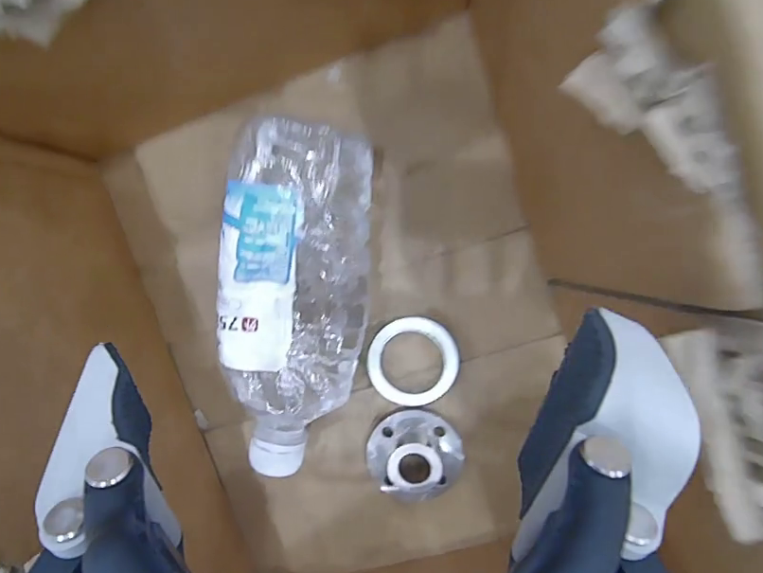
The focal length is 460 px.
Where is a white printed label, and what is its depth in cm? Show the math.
Pixel: (263, 218)
Edges: (249, 370), (265, 185)
Span in pixels = sqrt((265 - 249)^2 + (370 - 185)^2) = 186 px
Physical span ≈ 8.8 cm
Depth = focal length * physical span / span in pixels = 460 * 8.8 / 186 = 21.8 cm
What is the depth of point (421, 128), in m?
0.243
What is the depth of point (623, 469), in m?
0.072
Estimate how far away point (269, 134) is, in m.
0.226
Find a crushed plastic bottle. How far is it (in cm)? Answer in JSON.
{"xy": [297, 197], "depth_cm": 22.4}
